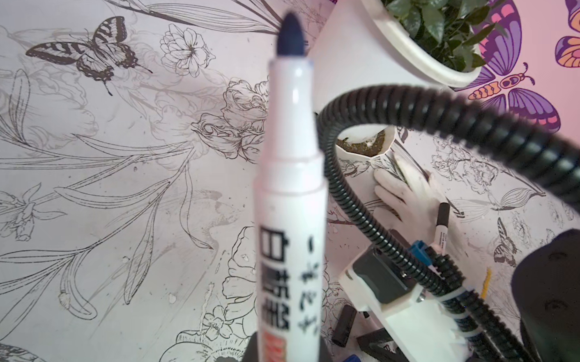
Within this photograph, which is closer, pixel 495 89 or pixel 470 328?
pixel 470 328

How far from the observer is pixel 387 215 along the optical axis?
1.126 feet

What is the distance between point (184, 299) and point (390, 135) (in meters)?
0.324

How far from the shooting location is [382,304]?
169mm

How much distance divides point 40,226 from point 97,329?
0.256 feet

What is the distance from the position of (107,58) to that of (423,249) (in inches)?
11.85

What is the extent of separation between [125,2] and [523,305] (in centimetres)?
38.6

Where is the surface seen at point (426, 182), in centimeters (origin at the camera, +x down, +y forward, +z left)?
(0.2, 39.7, -19.6)

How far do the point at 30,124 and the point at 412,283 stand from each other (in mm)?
291

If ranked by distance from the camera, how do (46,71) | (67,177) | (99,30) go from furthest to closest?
(99,30), (46,71), (67,177)

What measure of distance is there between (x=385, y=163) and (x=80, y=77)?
0.351 metres

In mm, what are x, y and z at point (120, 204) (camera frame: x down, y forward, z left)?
(18, 217, 134)

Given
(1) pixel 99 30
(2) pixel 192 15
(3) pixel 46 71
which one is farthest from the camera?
(2) pixel 192 15

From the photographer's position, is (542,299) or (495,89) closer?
(542,299)

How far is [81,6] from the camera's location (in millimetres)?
266

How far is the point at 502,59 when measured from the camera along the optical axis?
53.2cm

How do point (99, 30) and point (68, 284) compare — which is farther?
point (99, 30)

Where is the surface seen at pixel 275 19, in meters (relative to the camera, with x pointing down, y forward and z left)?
(-0.209, 0.393, 0.021)

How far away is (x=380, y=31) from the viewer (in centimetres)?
23.8

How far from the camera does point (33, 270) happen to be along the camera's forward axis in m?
0.179

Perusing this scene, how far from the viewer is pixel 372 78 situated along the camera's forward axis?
0.885 ft

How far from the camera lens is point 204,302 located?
0.715 ft

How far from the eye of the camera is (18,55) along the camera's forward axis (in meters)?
0.225
